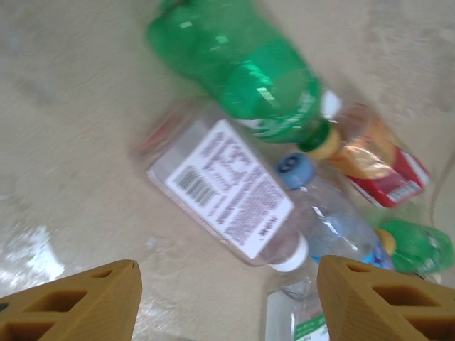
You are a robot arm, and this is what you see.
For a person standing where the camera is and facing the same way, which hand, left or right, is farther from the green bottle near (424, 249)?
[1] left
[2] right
[1] left
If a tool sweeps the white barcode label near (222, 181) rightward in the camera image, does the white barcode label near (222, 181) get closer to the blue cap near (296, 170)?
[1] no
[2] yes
[2] yes
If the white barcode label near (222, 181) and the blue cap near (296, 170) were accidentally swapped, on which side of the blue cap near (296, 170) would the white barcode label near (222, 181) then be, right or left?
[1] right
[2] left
[1] right
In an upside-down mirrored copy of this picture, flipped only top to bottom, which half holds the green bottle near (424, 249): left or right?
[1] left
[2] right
[2] right
